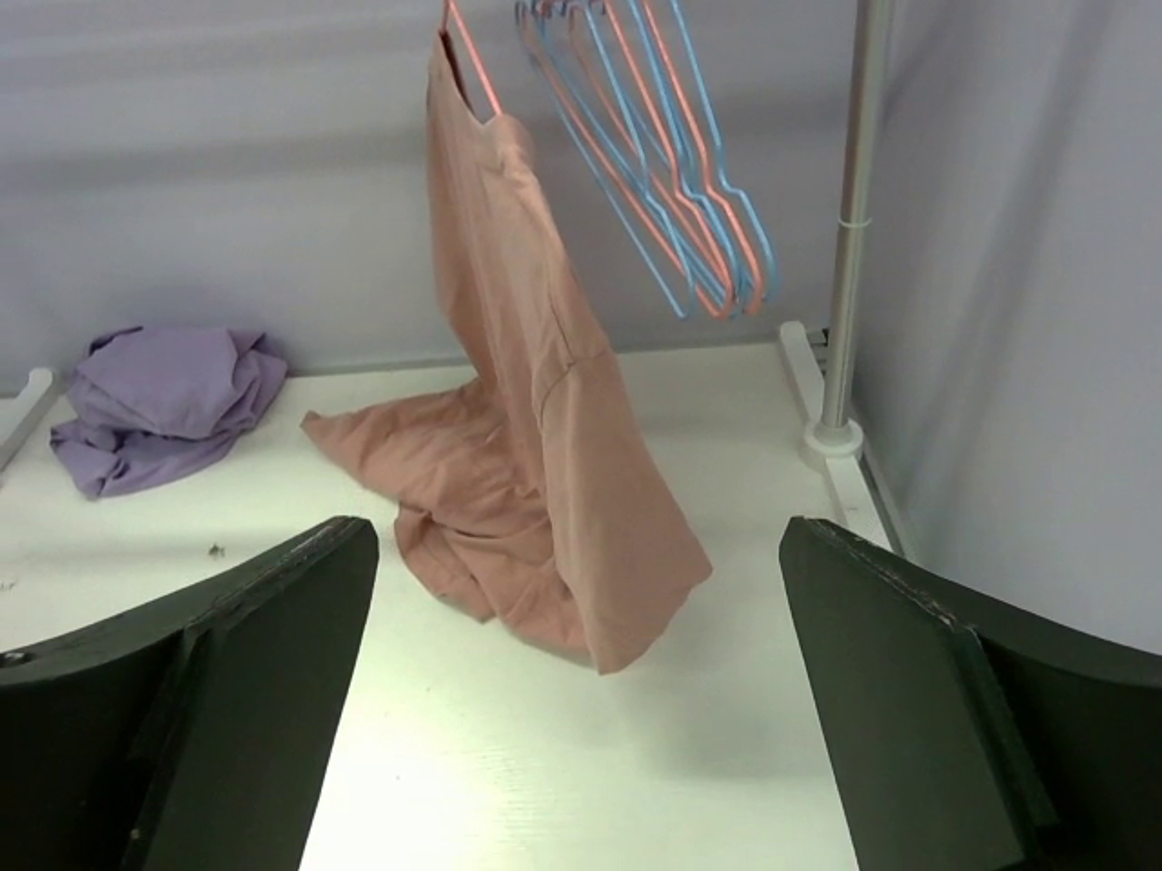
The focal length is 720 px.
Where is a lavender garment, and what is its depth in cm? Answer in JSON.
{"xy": [164, 398], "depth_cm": 73.7}
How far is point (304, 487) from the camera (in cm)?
73.0
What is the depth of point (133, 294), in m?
0.817
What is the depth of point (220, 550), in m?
0.678
